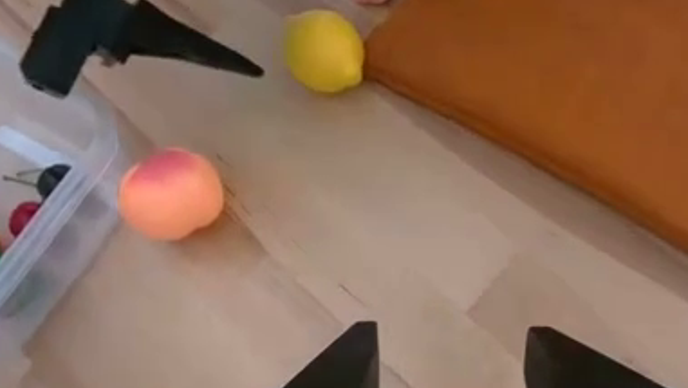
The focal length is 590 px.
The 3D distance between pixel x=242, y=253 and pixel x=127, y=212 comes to 65 mm.
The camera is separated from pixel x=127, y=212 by 316 mm.
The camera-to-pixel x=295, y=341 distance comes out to 314 mm.
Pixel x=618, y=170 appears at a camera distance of 302 mm.
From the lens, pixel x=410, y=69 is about 348 mm away.
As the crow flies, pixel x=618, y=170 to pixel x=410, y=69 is 130 mm.
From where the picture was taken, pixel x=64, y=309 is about 351 mm away.
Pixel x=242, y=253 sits 339 mm from the camera.
